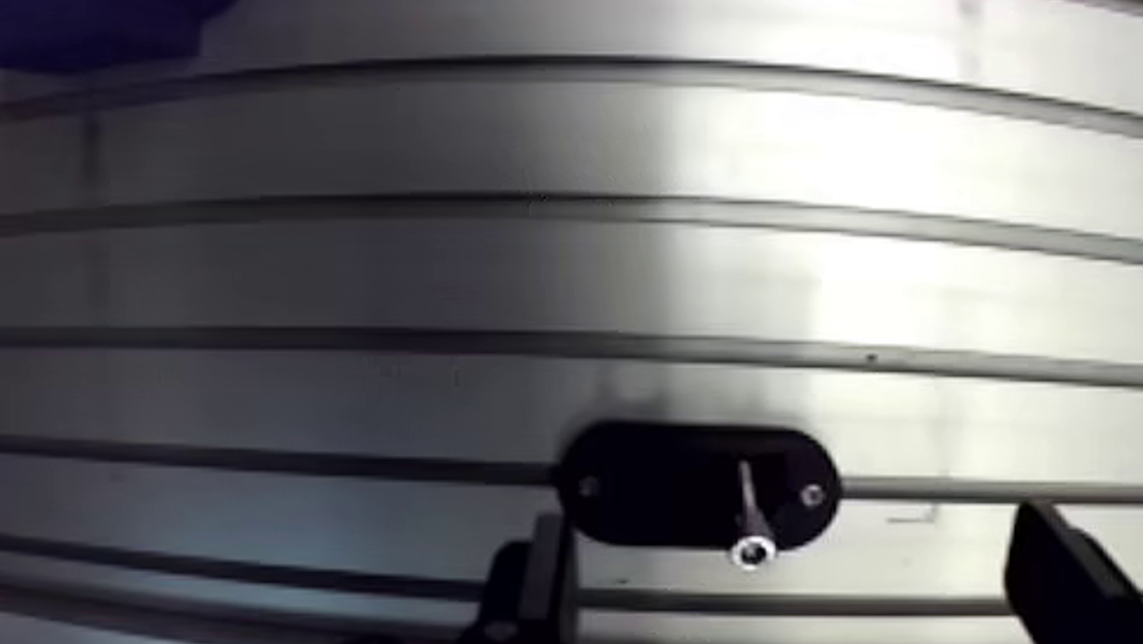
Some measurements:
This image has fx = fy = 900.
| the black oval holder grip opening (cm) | 4.6 |
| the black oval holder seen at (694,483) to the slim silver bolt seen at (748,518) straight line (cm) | 3.3 |
